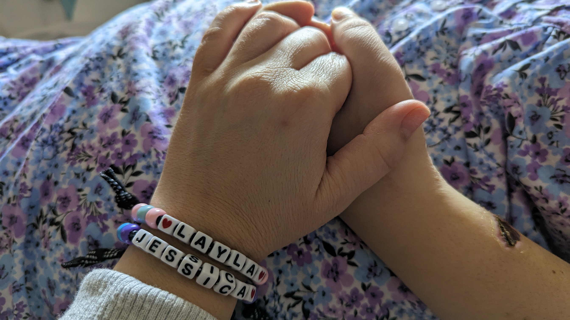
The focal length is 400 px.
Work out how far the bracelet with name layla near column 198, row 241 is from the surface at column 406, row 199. Around 3.8 in
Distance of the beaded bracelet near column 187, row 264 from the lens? Around 6.0 in
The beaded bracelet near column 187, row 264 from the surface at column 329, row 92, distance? Around 3.6 in
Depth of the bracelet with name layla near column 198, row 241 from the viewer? Around 6.1 in
